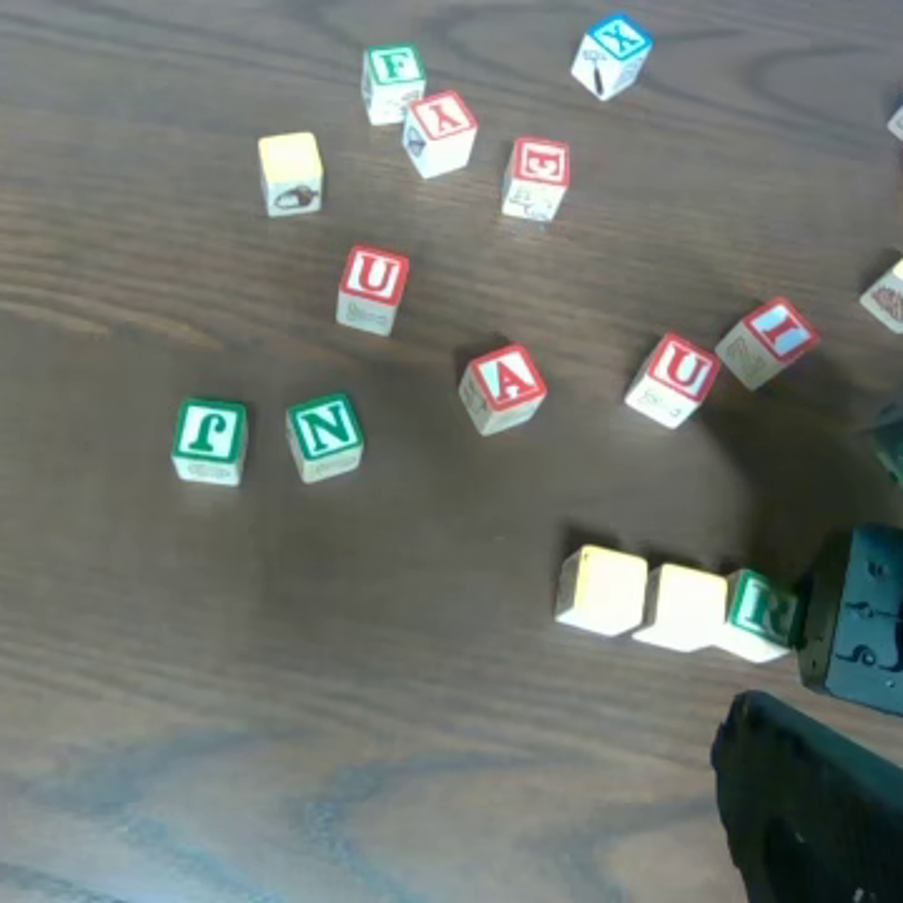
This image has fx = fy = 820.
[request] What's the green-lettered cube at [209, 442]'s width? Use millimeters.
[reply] Something like 31 millimeters.
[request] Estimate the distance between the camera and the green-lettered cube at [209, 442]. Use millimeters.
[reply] 372 millimeters or so.
